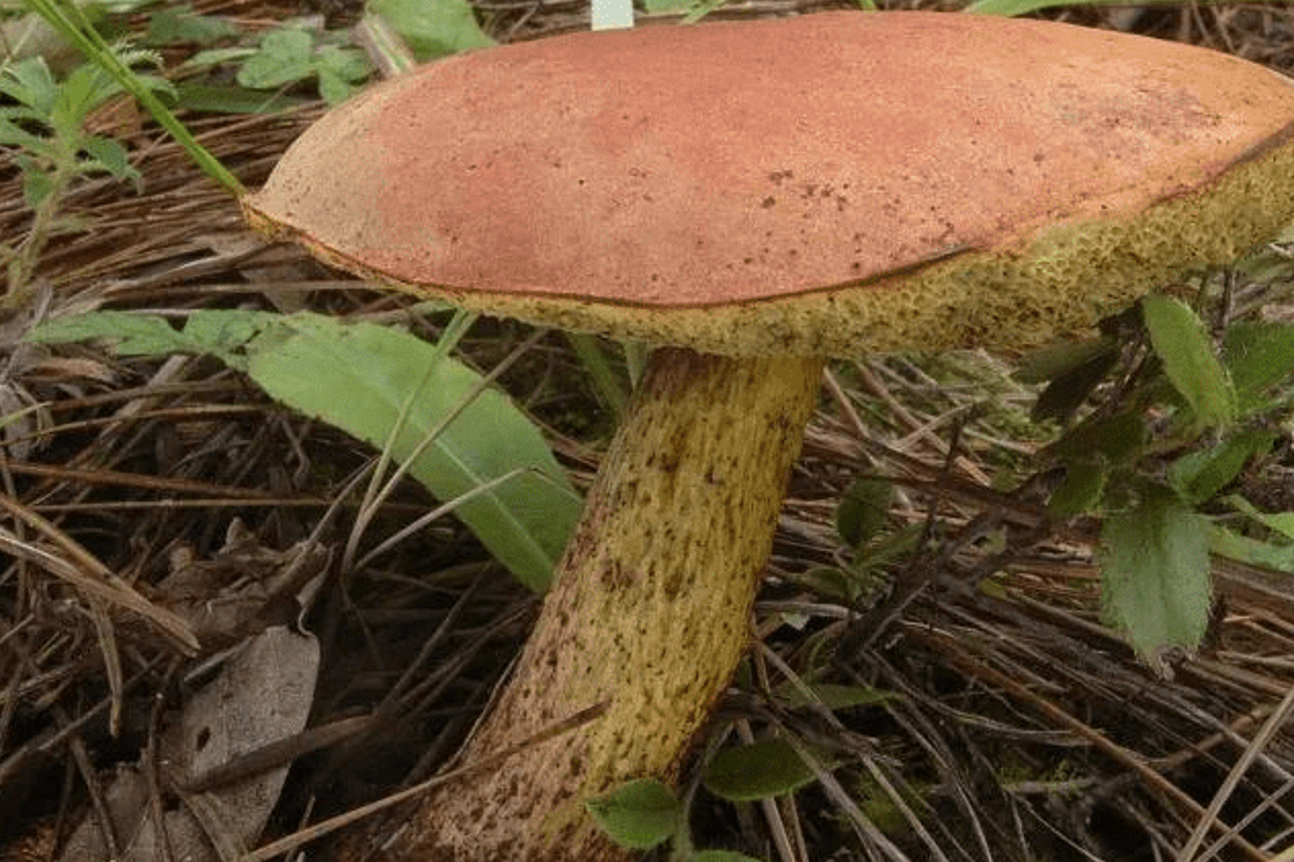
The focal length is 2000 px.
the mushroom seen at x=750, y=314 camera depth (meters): 0.151
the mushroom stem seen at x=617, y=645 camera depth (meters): 0.193
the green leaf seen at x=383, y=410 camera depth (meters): 0.216
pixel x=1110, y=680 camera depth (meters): 0.232
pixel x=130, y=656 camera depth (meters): 0.208
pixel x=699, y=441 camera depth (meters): 0.190
